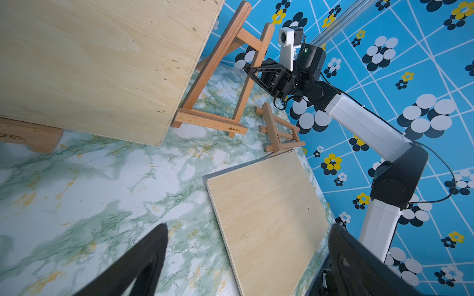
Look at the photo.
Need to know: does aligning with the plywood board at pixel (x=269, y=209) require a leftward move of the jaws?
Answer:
No
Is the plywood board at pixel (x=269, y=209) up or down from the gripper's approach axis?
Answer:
Down
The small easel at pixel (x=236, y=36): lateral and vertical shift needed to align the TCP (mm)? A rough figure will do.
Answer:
Left by 17 mm and up by 109 mm
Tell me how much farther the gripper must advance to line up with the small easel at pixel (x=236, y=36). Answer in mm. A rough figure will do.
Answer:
303 mm
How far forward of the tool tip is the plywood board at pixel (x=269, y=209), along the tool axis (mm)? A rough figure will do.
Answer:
281 mm
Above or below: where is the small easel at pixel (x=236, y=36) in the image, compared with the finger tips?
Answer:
Above
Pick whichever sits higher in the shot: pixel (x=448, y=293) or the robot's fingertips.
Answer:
The robot's fingertips
